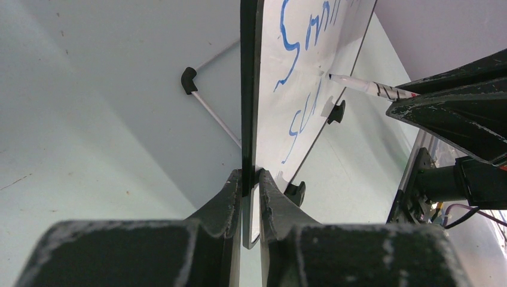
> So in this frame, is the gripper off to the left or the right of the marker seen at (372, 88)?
left
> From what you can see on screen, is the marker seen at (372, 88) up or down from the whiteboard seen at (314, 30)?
down
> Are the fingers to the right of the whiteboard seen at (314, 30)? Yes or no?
no
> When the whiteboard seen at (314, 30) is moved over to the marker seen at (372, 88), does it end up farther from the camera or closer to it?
farther
